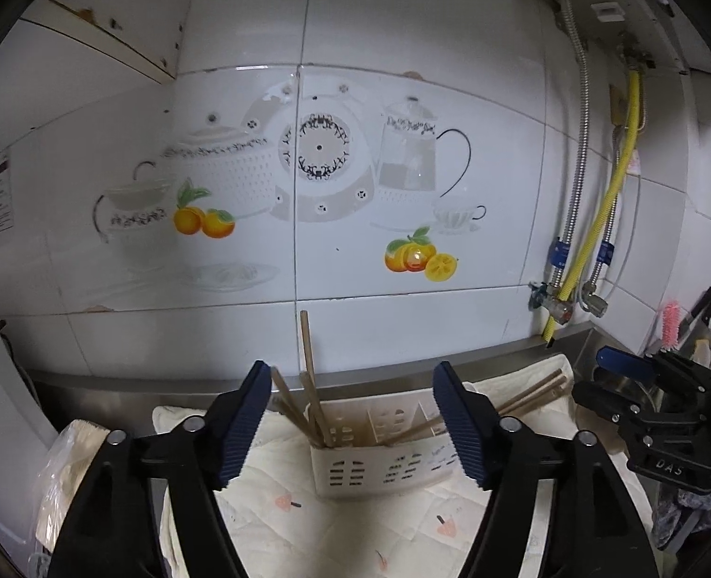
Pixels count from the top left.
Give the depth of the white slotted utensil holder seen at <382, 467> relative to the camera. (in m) Around 0.260 meters
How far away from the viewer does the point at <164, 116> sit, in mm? Around 195 millimeters
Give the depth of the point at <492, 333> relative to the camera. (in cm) Around 42.8 centimeters
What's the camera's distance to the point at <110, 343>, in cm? Around 27.2 centimeters
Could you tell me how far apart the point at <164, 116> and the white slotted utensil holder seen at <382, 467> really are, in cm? Around 41.6 centimeters
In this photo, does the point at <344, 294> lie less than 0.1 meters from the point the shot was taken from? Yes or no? No
